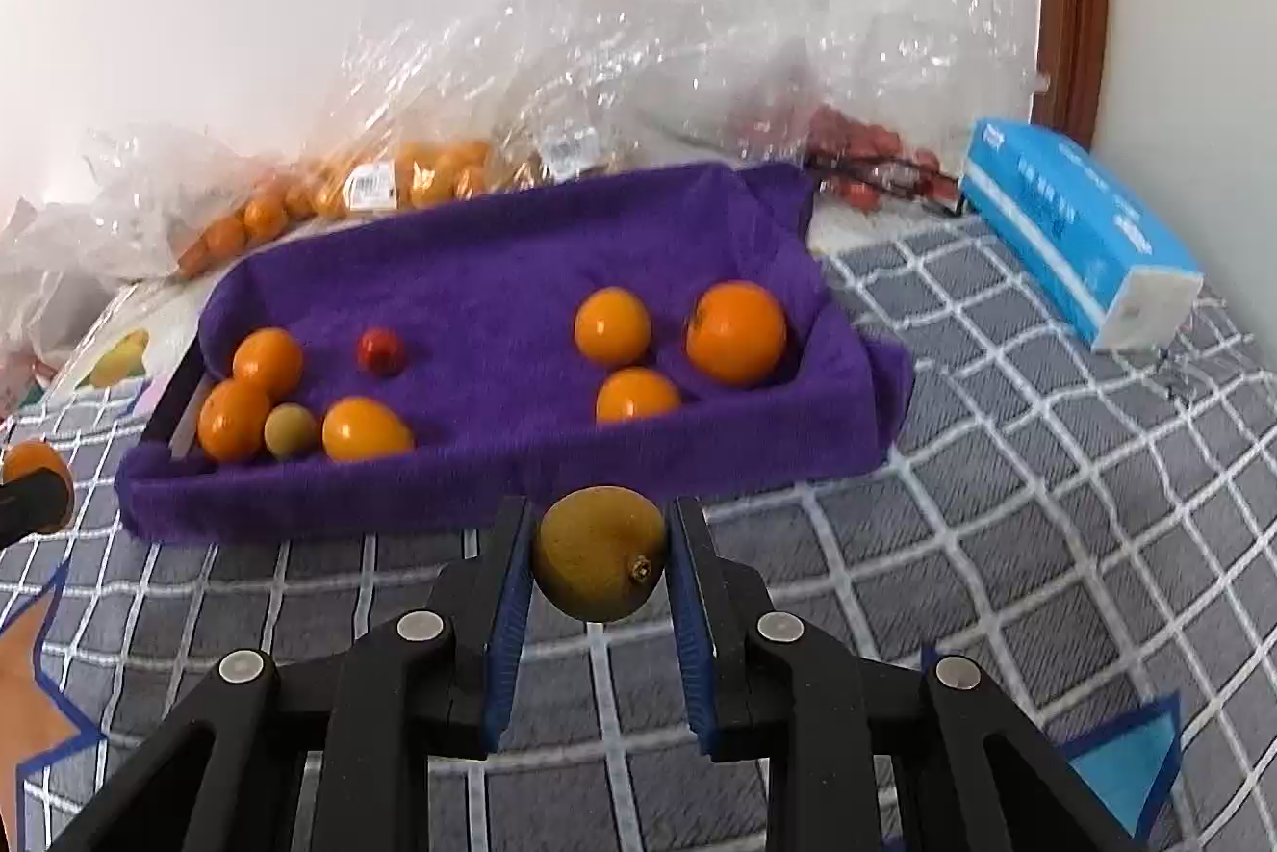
**Question:** Would denying that the oval orange fruit @ x=613, y=331 is to the right of the small red fruit @ x=383, y=353 be a mistake?
**Answer:** yes

**Question:** Which side edge of the image is the small red fruit @ x=383, y=353 close to, left or right?
**Answer:** left

**Question:** If the small yellow fruit @ x=597, y=553 and the small red fruit @ x=383, y=353 swapped places, would the small yellow fruit @ x=597, y=553 look smaller to the camera afterward?
**Answer:** yes

**Question:** Subtracting the camera distance of the small red fruit @ x=383, y=353 from that of the small yellow fruit @ x=597, y=553, is the result negative or positive?
**Answer:** negative

